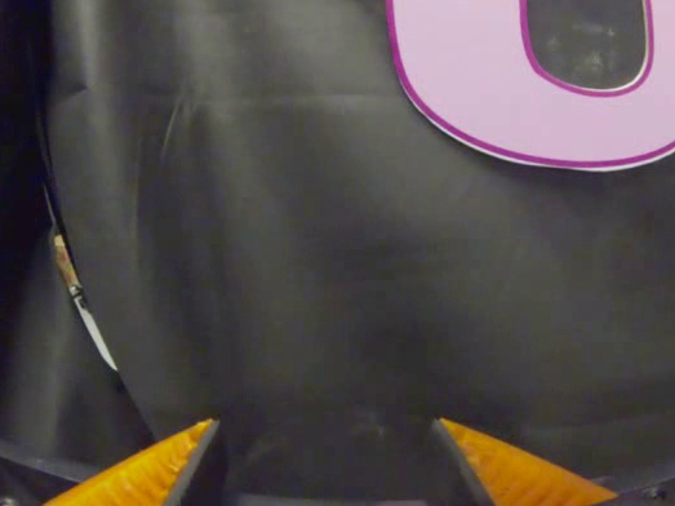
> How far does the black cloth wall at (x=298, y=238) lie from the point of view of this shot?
338 millimeters.
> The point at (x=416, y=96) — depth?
286 millimeters.
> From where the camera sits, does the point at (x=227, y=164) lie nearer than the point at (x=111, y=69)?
No.
